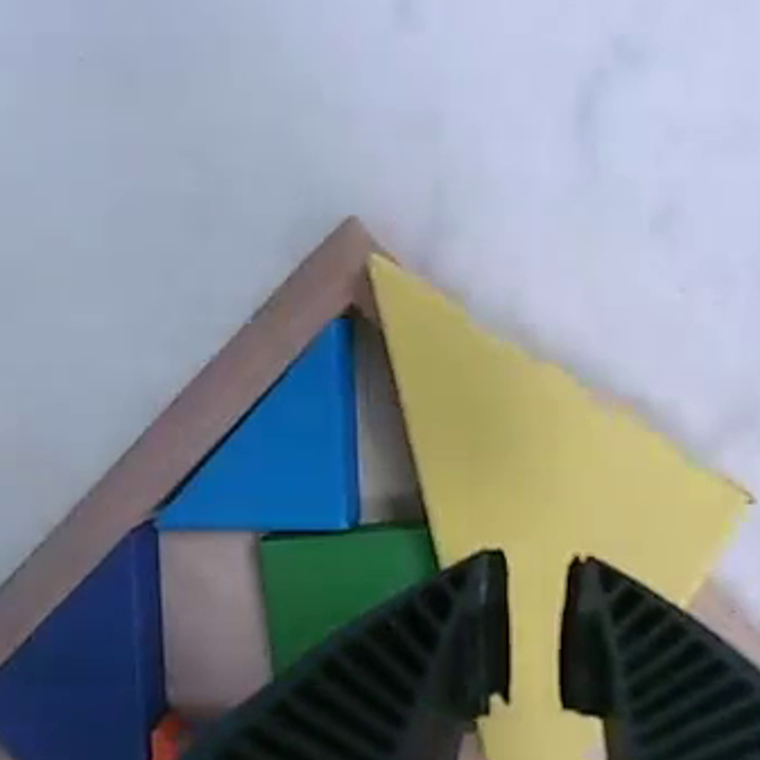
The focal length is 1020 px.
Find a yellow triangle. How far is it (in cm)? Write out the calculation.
Pixel: (541, 444)
Opposite edges: (437, 557), (739, 484)
Span in the image = sqrt((739 - 437)**2 + (557 - 484)**2) = 311 px
Physical span ~ 5.1 cm
Distance = focal length * physical span / span in the image = 1020 * 5.1 / 311 = 16.7 cm
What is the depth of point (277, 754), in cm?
9.4
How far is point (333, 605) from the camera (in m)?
0.18
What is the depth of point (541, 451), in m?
0.17
